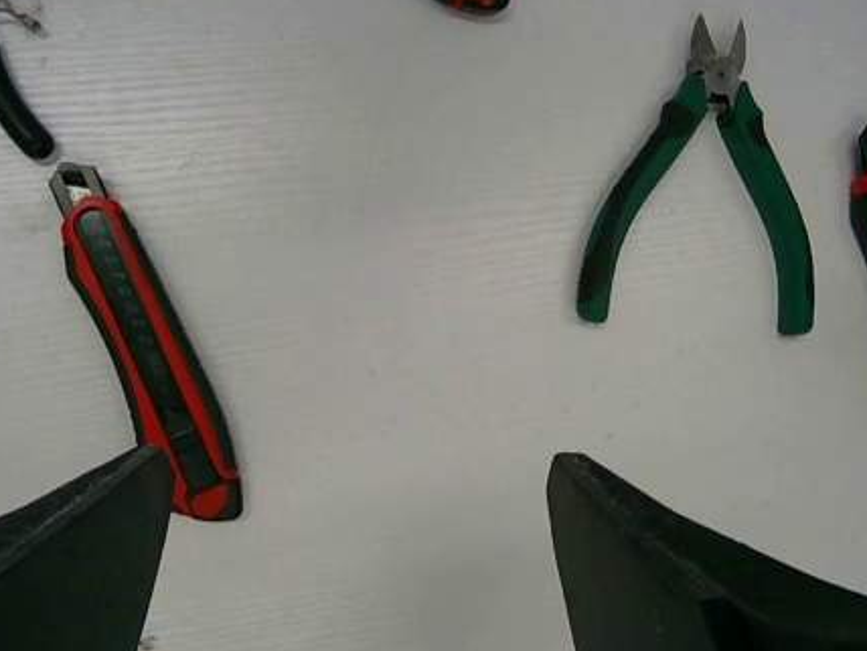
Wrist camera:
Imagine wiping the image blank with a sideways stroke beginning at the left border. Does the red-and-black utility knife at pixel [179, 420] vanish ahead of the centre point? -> yes
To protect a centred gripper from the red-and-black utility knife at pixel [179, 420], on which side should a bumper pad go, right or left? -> left
